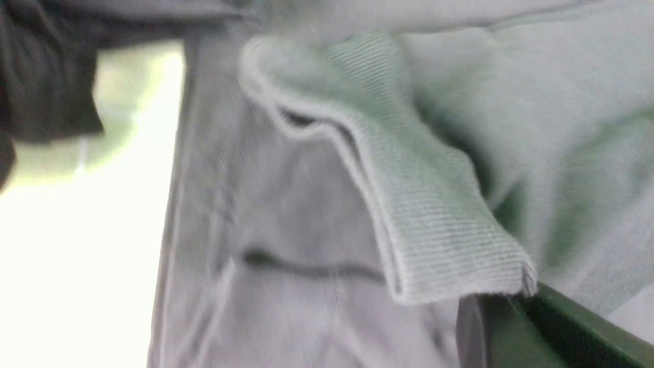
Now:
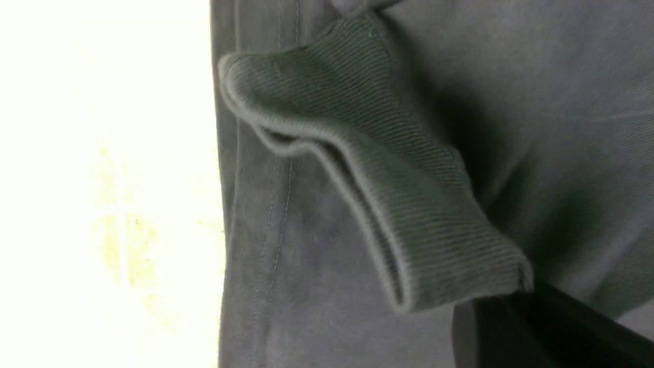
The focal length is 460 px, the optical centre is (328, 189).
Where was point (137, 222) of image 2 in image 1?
out of view
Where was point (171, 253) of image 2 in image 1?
out of view
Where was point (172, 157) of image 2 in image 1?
out of view
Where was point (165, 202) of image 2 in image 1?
out of view
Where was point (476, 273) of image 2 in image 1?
moved
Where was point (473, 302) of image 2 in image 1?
on the gripper
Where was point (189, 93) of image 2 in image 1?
out of view
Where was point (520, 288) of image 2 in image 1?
on the gripper
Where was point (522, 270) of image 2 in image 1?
on the gripper
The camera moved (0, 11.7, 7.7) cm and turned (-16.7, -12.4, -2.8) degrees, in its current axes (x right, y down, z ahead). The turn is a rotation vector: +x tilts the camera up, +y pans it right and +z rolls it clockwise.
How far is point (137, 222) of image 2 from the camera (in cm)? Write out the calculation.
Match in image 1: out of view, so can't triangulate
Depth: about 18.8 cm
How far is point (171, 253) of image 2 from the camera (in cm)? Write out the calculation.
Match in image 1: out of view, so can't triangulate
Depth: about 19.6 cm
